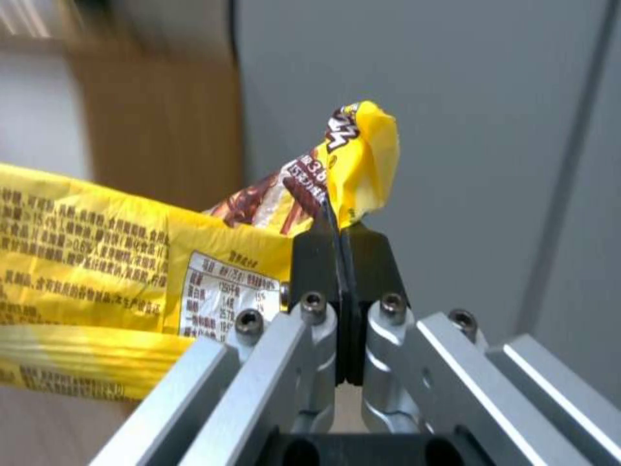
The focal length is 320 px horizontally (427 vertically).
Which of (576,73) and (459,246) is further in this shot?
(459,246)

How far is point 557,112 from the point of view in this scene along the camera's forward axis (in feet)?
1.317

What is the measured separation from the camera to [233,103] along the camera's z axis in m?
0.602

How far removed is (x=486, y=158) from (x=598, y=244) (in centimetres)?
16.2

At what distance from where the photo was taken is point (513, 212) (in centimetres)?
44.8

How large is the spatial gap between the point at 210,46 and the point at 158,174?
26.0cm

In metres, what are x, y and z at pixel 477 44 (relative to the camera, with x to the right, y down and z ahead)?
(0.226, -0.193, 0.424)

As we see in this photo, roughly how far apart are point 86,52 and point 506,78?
52.0 cm

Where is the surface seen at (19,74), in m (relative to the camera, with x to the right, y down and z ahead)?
(-0.349, -0.143, 0.374)

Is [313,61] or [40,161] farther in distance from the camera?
[313,61]

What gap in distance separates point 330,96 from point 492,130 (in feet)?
0.815

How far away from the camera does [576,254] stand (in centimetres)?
42.4

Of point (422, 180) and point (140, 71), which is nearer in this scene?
point (140, 71)

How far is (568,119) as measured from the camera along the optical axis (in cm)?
39.8

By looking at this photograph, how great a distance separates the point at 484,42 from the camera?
420mm

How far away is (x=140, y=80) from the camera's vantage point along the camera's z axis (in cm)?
41.5

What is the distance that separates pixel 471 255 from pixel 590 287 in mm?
150

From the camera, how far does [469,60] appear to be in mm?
432

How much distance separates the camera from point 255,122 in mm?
609

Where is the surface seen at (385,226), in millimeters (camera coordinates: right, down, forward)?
(126, -9, 539)

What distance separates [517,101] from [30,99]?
24.36 inches
